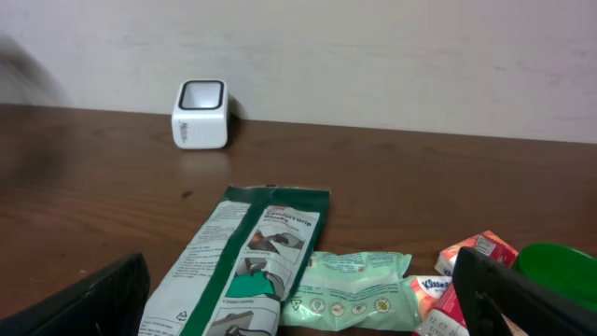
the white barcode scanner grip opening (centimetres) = 8.8
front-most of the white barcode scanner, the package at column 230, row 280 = package
